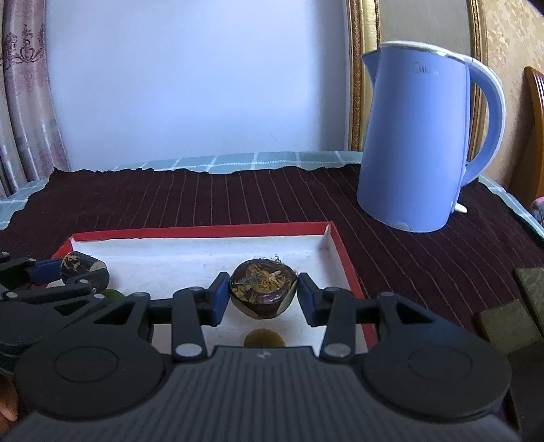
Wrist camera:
Between the spot at (164, 287) and the spot at (121, 120), the one lying at greater depth is the spot at (121, 120).
The camera sees the spot at (129, 310) at a depth of 77 millimetres.
In this image, the depth of the spot at (389, 55) is roughly 227 millimetres.
The depth of the spot at (200, 278) exceeds that of the spot at (98, 269) by 70 millimetres.
The distance from the camera to the spot at (398, 168) is 272 millimetres.
The straight-line distance between the spot at (129, 310) and the spot at (164, 287) is 168 millimetres.
